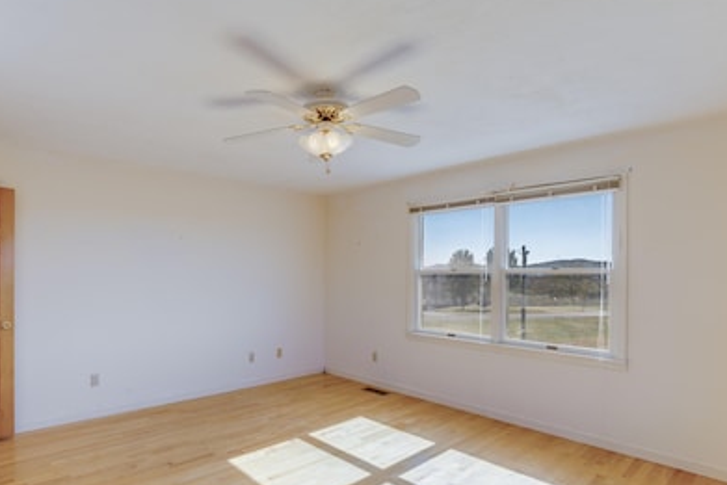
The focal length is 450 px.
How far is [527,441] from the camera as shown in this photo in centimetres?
366

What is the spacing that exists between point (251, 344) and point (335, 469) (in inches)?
95.1

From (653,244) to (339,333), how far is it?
3.47m

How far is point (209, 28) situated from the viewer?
1.96 meters

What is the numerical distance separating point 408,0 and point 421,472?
2.77 meters

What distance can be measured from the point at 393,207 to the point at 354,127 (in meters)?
2.65

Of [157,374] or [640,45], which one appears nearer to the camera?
[640,45]

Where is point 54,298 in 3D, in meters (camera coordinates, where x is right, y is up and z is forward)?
(-2.73, -0.50, 3.60)

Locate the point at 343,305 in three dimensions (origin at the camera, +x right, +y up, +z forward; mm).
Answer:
(-305, -844, 5696)

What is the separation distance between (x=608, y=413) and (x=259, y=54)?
356cm

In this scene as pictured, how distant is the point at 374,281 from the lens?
5.35m

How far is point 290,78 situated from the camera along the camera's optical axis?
2450 mm

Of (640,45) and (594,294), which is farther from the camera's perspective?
(594,294)

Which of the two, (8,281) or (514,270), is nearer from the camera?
(8,281)

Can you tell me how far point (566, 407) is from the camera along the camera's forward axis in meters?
3.78

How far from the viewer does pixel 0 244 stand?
3.25 meters

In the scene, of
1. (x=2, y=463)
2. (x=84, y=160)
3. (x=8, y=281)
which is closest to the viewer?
(x=2, y=463)

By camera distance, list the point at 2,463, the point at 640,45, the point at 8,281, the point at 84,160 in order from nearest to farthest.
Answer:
the point at 640,45 → the point at 2,463 → the point at 8,281 → the point at 84,160

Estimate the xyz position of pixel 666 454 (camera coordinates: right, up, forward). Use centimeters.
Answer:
(213, -153, 331)

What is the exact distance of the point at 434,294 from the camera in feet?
16.0

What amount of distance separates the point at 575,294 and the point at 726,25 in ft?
7.29

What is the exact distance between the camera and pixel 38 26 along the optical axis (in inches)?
74.0

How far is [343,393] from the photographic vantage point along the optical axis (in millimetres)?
4858
